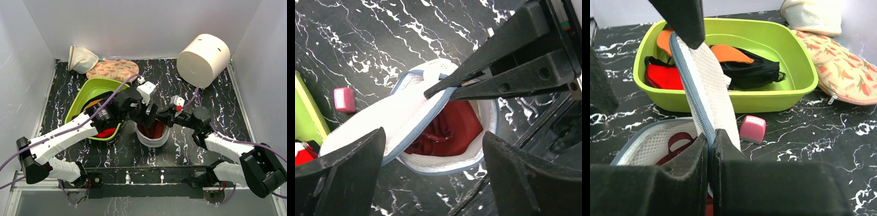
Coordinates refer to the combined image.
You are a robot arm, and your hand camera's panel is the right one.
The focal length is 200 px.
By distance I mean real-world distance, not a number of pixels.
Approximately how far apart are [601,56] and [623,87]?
0.485 feet

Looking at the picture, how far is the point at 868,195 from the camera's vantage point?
31.8cm

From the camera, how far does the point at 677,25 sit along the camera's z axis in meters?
0.135

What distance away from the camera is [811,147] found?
0.368 metres

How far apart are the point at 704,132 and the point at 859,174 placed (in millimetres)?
338

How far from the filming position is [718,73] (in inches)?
6.31

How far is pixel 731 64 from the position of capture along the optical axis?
0.432m

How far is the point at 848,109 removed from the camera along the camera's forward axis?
446mm

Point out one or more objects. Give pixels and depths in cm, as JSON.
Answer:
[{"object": "pink cube", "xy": [752, 128], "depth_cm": 33.3}]

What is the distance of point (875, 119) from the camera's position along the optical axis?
0.434m

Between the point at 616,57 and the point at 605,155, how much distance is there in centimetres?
28.7

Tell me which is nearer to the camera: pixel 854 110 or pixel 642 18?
pixel 854 110

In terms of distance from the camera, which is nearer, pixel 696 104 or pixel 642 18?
pixel 696 104

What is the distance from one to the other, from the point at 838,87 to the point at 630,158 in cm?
40.2

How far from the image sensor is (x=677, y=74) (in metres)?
0.418

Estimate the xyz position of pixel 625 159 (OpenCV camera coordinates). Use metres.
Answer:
(-0.104, 0.050, 0.180)

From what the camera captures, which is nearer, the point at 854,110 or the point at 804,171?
the point at 804,171

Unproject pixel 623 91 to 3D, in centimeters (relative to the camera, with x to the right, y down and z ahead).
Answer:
(-24.2, -3.6, 41.3)
